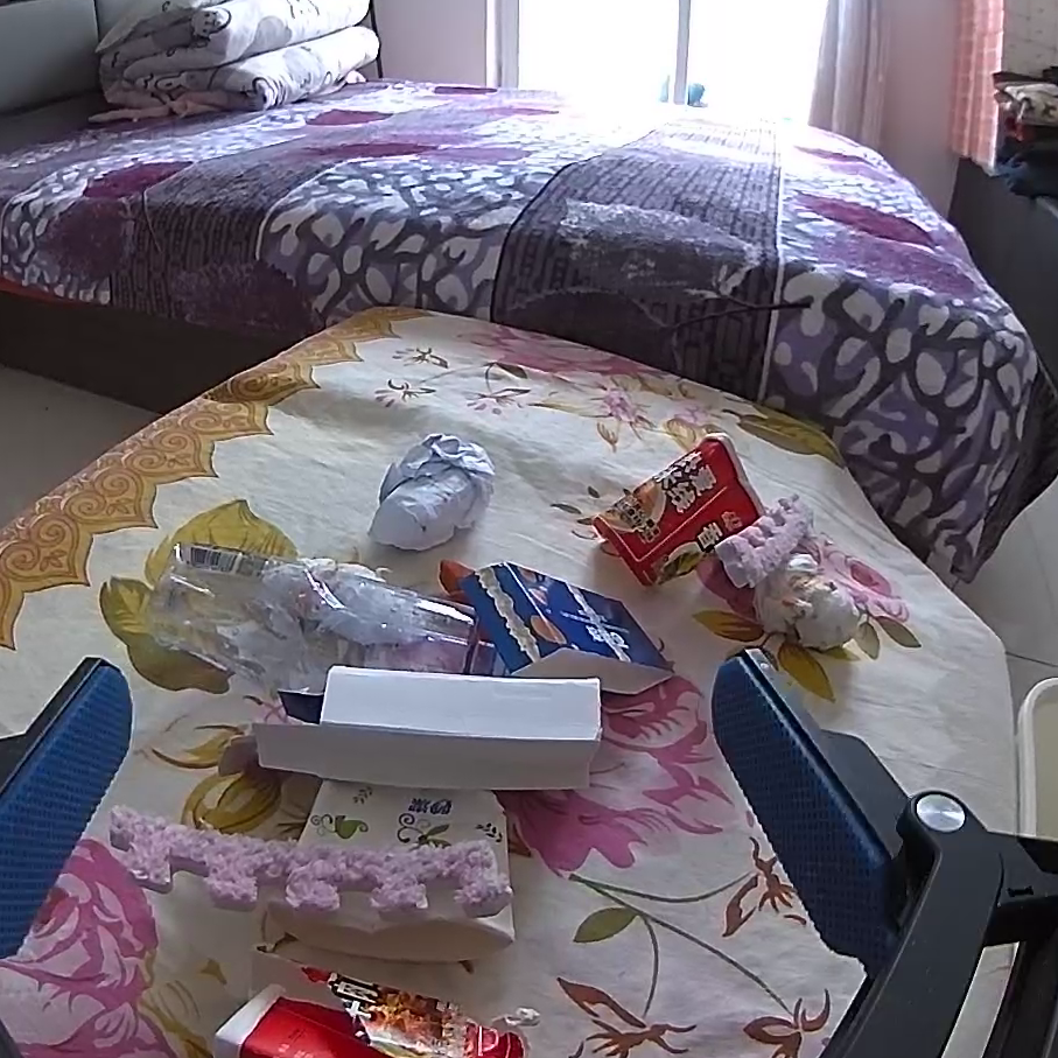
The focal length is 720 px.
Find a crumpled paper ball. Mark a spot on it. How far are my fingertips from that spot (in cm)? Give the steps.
Where the fingertips would meet: at (420, 652), depth ≈ 13.1 cm
Crumpled paper ball: at (432, 488), depth ≈ 39.7 cm
Forward = object depth - fingertip depth = 39.7 - 13.1 = 26.6 cm
Right of the fingertips ≈ 0.6 cm
Down from the fingertips ≈ -2.2 cm
Total distance = sqrt(forward^2 + right^2 + down^2) = sqrt(26.6^2 + 0.6^2 + (-2.2)^2) = 26.7 cm
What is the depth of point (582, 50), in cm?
236.9
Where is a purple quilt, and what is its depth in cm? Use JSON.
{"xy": [496, 219], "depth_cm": 67.9}
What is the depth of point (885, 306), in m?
0.528
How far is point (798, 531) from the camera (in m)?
0.375
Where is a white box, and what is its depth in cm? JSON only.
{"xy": [438, 727], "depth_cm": 24.4}
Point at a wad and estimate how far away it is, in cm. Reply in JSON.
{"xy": [799, 598], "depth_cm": 33.0}
